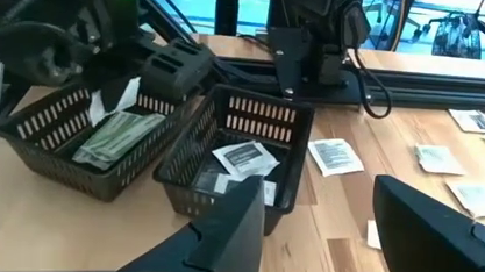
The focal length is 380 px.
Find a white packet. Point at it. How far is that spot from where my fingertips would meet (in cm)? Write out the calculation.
Where the fingertips would meet: pixel (325, 188), depth ≈ 10.9 cm
White packet: pixel (334, 155), depth ≈ 43.3 cm
Forward = object depth − fingertip depth = 43.3 − 10.9 = 32.4 cm
Right of the fingertips ≈ 4.1 cm
Down from the fingertips ≈ 1.7 cm
Total distance = √(forward² + right² + down²) = √(32.4² + 4.1² + 1.7²) = 32.7 cm
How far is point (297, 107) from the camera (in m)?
0.418
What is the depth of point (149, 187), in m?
0.352
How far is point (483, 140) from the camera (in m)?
0.509
